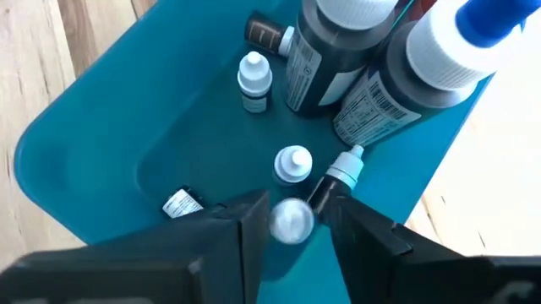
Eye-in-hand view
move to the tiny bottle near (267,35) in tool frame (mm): 16 left, then 64 up, then 79 forward
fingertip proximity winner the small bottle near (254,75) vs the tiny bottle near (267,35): small bottle
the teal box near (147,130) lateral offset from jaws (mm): 81 left
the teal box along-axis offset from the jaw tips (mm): 49
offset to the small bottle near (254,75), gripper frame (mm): 21 left, then 44 up, then 41 forward
